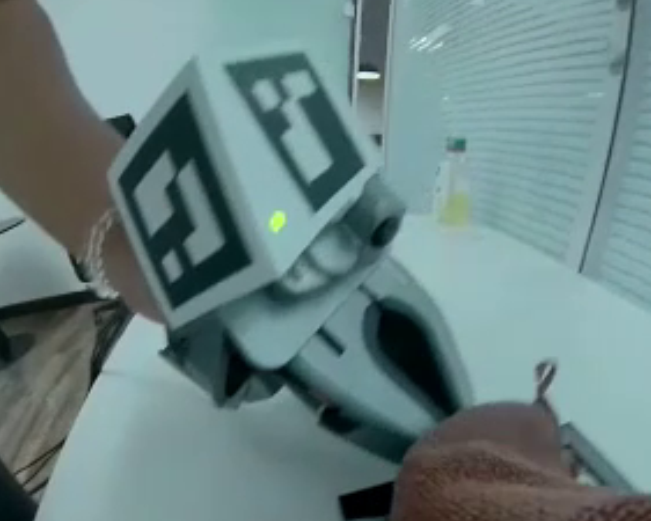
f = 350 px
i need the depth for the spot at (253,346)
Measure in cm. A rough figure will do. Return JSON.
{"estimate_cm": 11}
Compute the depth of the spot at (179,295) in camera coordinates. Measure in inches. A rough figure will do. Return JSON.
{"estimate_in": 5}
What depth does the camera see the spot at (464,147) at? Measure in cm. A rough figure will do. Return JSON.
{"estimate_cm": 68}
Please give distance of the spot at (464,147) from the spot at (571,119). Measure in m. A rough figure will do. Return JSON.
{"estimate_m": 0.22}
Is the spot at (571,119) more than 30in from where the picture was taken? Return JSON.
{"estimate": false}
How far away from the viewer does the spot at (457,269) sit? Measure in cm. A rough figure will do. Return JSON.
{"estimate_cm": 47}
